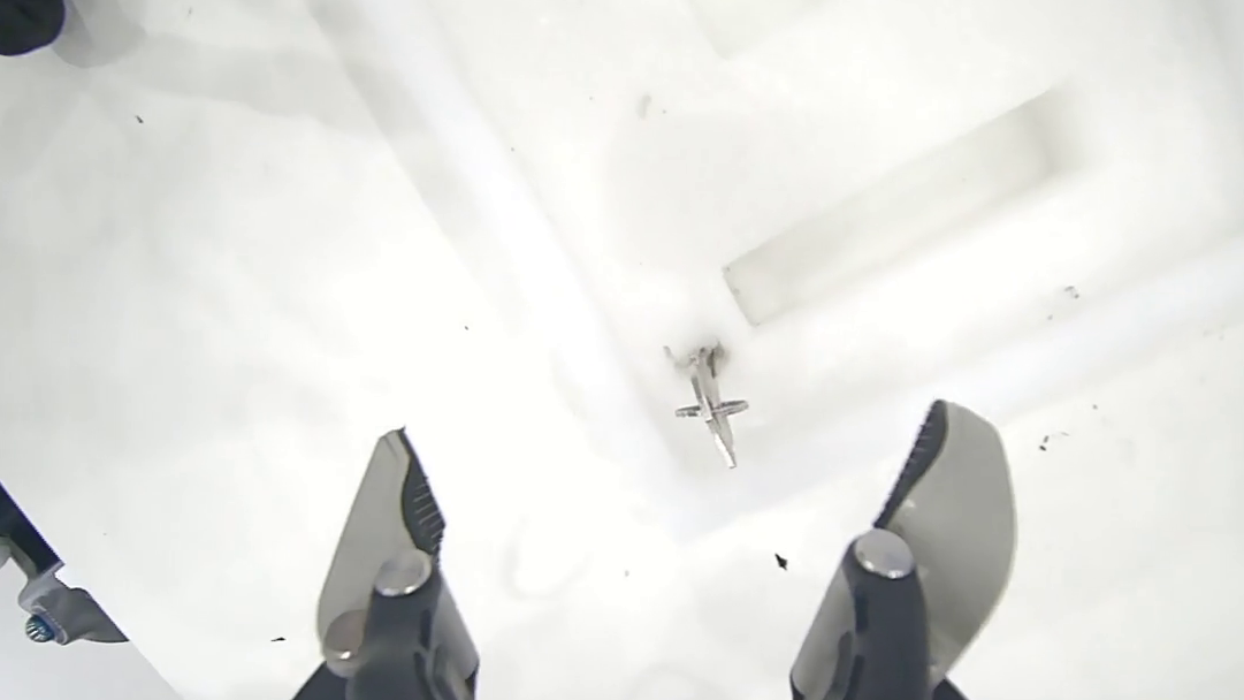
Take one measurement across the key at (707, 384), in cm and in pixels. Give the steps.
True span ≈ 3.2 cm
Endpoints: (701, 347), (719, 452)
Apparent span = √((719 - 701)² + (452 - 347)²) = 107 px
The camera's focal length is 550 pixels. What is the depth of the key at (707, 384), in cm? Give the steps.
Distance from the camera = focal length · true span / apparent span = 550 · 3.2 / 107 = 16.4 cm
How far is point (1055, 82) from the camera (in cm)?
12.5
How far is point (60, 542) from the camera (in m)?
0.279
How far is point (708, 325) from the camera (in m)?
0.159
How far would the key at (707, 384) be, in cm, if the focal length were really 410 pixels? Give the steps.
Distance from the camera = focal length · true span / apparent span = 410 · 3.2 / 107 = 12.3 cm
